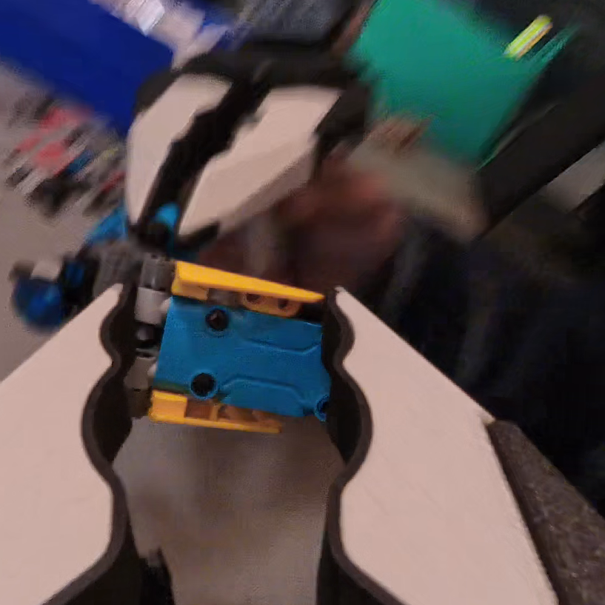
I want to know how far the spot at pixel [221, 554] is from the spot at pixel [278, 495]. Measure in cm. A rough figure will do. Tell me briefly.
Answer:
Approximately 5 cm.
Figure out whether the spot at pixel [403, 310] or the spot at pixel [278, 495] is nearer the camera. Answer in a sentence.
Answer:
The spot at pixel [278, 495] is closer to the camera.
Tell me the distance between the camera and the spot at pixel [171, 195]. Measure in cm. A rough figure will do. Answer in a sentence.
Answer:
I'd say 18 cm.
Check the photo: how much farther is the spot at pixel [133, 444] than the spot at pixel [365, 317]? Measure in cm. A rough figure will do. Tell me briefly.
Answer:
Around 13 cm deeper.
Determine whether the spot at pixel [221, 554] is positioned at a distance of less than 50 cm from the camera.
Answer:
Yes
